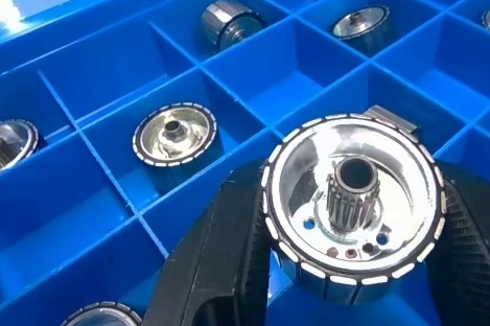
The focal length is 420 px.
I'm about to grab the shiny silver roller at column 353, row 200. How wide is it? Answer: About 3.7 cm.
So how far away from us is the blue tray at column 74, row 231 in this picture? Answer: About 17.2 cm.
